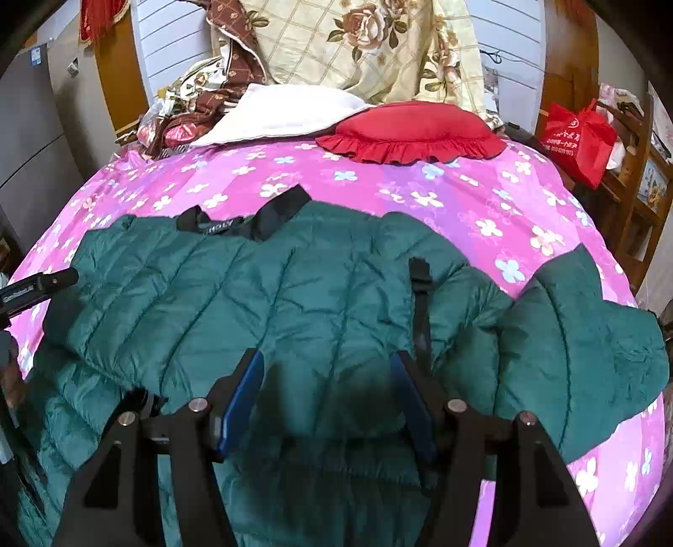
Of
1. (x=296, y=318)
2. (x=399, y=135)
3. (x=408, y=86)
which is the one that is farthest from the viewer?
(x=408, y=86)

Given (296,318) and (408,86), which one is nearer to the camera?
(296,318)

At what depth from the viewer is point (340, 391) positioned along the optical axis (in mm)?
133

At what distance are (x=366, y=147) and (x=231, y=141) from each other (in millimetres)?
324

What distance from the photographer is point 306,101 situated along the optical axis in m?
0.497

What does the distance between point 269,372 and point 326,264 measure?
0.280 feet

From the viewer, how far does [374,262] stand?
0.585ft

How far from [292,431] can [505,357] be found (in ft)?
0.408

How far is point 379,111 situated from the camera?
0.412m

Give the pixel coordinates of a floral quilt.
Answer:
(362,46)

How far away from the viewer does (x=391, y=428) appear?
0.123 meters

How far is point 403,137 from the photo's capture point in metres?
0.387

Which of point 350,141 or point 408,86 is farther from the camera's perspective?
point 408,86

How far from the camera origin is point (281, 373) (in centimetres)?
14.4

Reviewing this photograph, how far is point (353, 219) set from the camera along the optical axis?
0.239 metres

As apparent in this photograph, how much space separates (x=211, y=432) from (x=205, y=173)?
50.6cm

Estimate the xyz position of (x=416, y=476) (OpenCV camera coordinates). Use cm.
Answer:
(4.9, 10.2, 10.6)

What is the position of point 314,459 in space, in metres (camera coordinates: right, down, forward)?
(-0.006, 0.094, 0.119)

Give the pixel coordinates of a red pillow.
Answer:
(412, 131)
